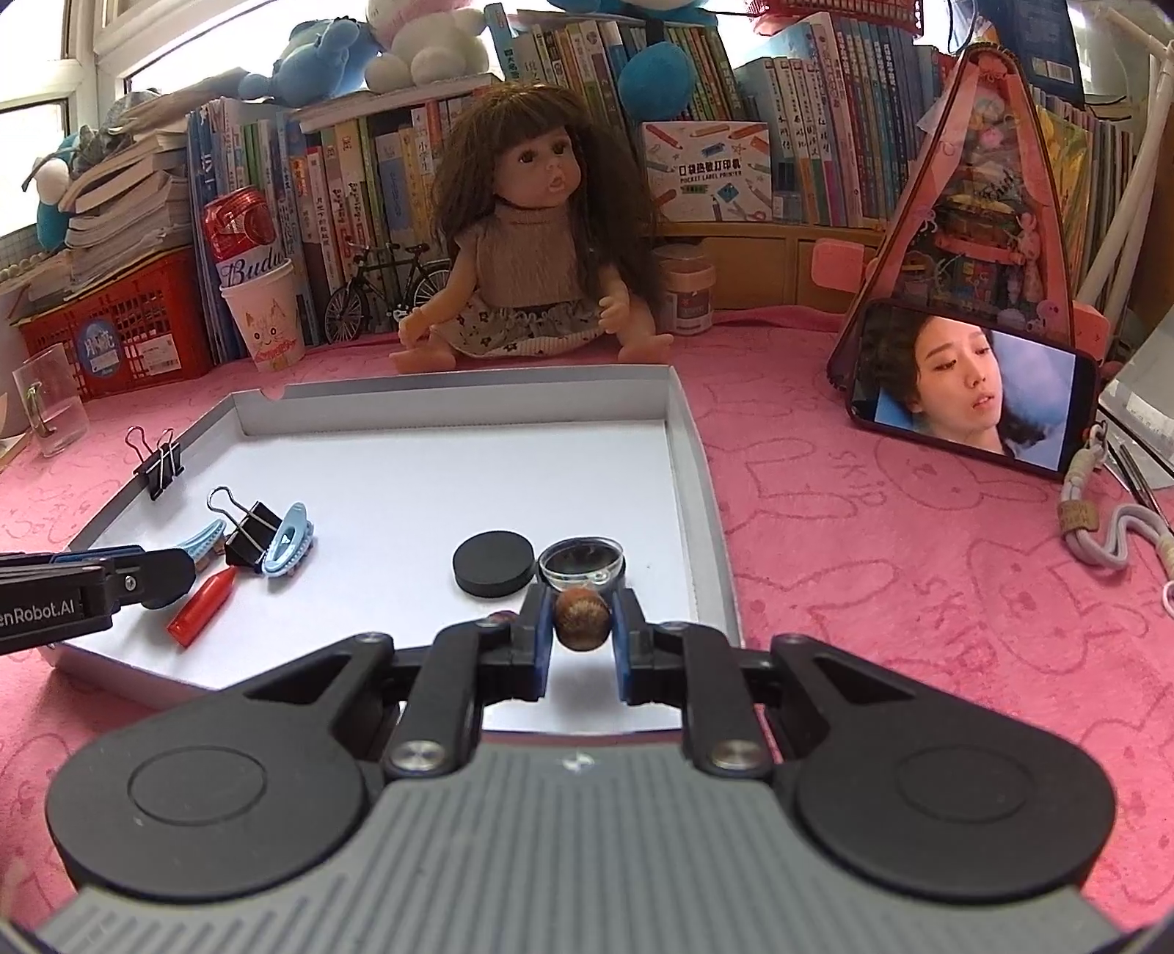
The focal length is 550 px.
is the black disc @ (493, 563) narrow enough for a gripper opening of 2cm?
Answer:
No.
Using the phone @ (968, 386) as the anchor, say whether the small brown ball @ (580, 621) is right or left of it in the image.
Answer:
left
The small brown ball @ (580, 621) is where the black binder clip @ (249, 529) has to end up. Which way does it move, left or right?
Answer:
right
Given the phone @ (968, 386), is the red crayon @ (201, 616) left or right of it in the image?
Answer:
left
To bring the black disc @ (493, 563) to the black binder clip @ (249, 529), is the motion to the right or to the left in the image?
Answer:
left
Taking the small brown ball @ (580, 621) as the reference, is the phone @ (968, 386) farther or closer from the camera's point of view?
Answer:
farther
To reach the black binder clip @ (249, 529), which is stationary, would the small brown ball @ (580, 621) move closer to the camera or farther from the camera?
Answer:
farther
